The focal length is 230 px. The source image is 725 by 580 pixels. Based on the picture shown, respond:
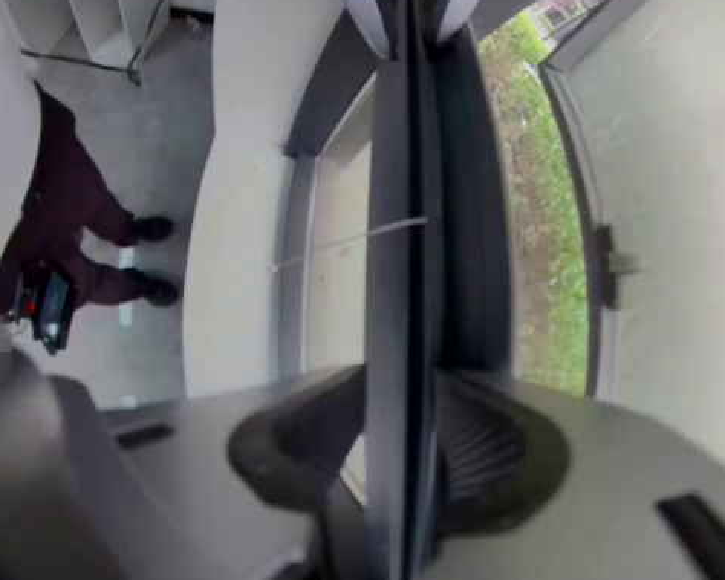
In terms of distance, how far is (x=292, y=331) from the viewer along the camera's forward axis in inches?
29.04

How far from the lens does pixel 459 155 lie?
0.110 meters

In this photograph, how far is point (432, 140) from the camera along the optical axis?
0.116 metres

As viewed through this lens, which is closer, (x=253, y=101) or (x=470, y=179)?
(x=470, y=179)

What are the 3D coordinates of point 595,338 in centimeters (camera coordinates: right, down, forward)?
(31.6, 8.2, 22.7)

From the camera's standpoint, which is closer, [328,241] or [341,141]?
[341,141]

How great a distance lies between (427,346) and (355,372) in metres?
0.039

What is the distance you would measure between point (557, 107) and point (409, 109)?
1.232 ft

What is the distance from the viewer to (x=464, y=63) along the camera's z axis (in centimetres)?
10.0

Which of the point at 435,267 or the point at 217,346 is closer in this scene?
the point at 435,267

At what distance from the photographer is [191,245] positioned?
25.19 inches

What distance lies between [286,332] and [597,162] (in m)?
0.863

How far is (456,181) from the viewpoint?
112 millimetres

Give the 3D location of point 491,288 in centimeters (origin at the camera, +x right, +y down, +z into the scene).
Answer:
(6.4, 0.1, 10.4)

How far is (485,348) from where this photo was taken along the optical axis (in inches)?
4.18

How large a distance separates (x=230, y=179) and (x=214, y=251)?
0.802 feet

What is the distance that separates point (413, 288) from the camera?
0.120m
